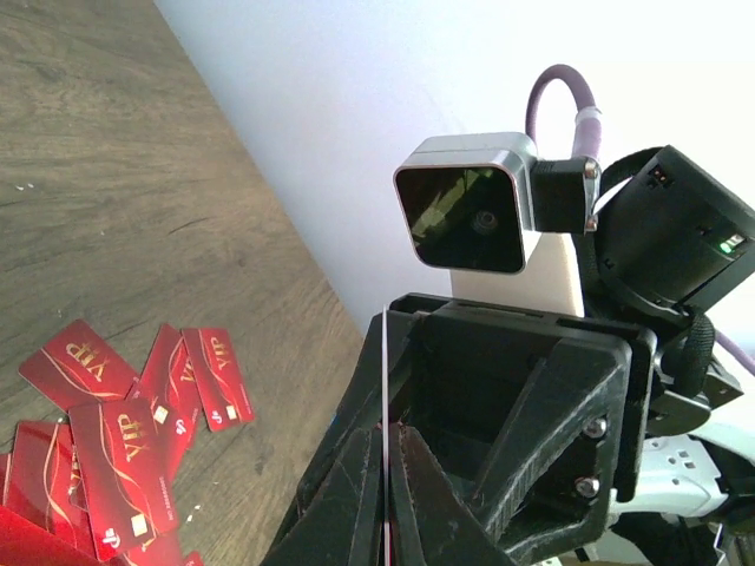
> How wide do my fingers need to spread to hold the red credit card at 77,370? (in metres) Roughly is fine.
About 0.05 m
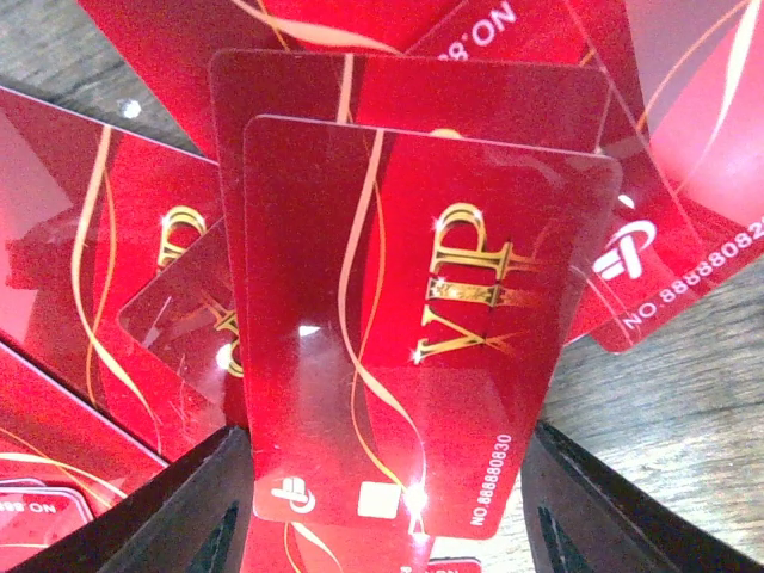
> How wide do my fingers need to spread to hold the card at 414,293? (in metres) Roughly is fine.
About 0.05 m
